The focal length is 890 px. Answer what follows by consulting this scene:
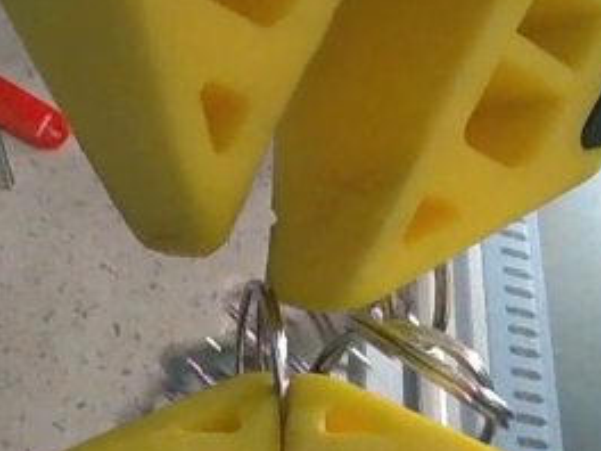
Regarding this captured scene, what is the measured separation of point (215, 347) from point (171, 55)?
1.065 ft

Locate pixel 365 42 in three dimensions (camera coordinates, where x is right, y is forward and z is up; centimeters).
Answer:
(0.8, 10.5, 2.2)

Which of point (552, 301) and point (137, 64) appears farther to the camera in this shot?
point (552, 301)

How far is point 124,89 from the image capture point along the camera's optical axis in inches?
3.03

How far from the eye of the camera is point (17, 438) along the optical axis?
0.34 m

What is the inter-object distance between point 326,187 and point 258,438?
0.104ft

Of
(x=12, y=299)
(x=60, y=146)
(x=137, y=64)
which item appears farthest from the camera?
(x=60, y=146)

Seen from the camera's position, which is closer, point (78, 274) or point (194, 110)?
point (194, 110)

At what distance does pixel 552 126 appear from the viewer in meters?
0.10

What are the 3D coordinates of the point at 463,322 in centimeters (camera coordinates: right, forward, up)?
(8.1, 45.5, -4.7)

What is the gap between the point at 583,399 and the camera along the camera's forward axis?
473 mm

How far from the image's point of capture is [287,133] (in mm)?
111

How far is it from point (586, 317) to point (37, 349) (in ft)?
0.96

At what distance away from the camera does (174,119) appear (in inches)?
3.02

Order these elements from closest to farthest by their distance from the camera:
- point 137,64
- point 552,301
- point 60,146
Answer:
point 137,64 → point 60,146 → point 552,301

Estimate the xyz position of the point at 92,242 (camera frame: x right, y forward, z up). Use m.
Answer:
(-0.090, 0.385, -0.007)

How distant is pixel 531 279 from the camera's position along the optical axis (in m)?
0.49

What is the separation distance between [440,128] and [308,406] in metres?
0.03

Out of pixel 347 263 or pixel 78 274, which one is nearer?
pixel 347 263

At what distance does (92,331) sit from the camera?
1.215ft

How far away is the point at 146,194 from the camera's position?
8.2 centimetres

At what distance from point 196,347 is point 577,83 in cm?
30.8

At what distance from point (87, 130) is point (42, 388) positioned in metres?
0.29
